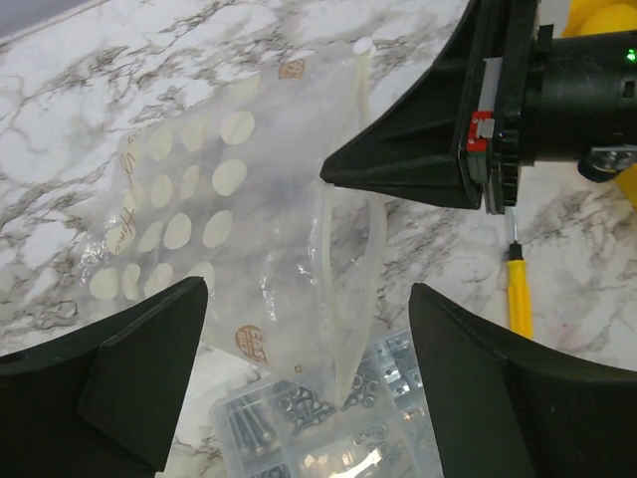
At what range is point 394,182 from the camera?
0.658ft

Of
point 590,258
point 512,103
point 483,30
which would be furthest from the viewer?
point 590,258

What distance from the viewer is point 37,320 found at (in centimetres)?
38.5

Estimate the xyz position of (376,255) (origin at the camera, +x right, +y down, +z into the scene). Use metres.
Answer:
(0.058, 0.012, 0.409)

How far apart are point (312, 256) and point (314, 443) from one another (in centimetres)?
23.3

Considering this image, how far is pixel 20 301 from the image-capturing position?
389mm

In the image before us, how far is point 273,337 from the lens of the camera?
8.70 inches

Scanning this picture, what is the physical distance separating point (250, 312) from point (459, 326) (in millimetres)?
153

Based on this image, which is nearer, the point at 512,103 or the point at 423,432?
the point at 512,103

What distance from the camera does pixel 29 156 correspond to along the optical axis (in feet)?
1.392

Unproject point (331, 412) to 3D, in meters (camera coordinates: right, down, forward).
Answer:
(0.010, 0.161, 0.369)

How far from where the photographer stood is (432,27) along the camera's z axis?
0.476 metres

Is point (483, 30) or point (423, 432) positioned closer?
point (483, 30)

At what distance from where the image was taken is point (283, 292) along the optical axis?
0.220 meters

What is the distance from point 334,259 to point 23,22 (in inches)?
18.30

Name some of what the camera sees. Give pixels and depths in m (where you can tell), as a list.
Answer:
- zipper (324, 249): 0.214 m
- zip-top bag (199, 199)

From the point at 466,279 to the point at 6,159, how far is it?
51.4 cm

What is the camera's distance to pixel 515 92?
0.521ft
